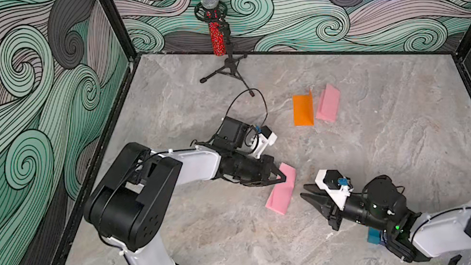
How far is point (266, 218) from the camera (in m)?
0.867
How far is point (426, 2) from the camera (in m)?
1.126
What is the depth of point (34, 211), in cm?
78.8
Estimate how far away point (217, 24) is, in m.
1.013
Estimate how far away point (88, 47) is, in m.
1.019
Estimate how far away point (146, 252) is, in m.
0.545
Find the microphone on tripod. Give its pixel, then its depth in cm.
(210, 9), 100.3 cm
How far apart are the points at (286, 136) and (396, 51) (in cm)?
54.9
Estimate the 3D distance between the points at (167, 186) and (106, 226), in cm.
9.3
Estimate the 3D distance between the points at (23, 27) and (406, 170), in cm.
99.5
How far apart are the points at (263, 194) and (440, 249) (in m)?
0.444
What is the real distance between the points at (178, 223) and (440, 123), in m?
0.795
